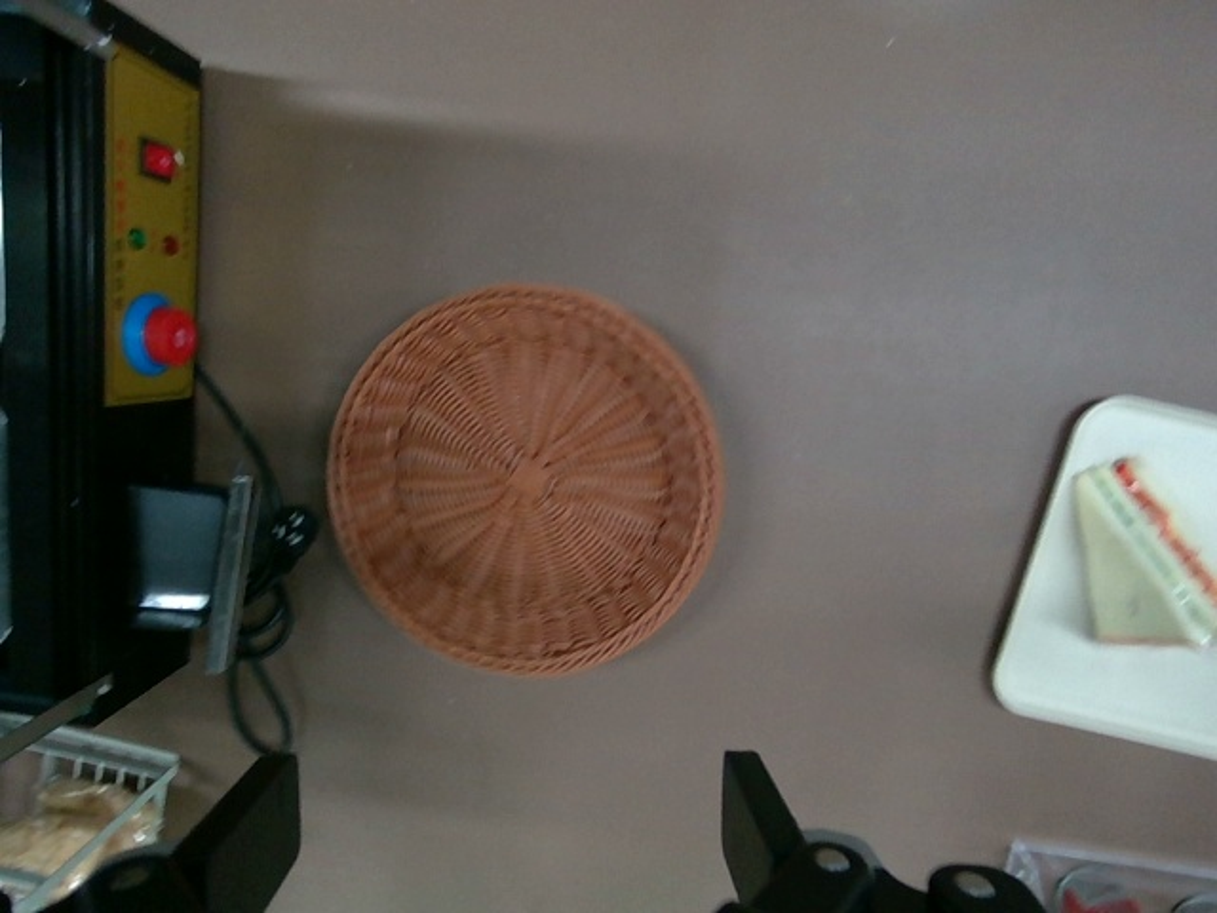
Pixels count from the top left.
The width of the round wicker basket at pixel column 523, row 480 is 29 cm.
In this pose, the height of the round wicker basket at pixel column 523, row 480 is 5 cm.
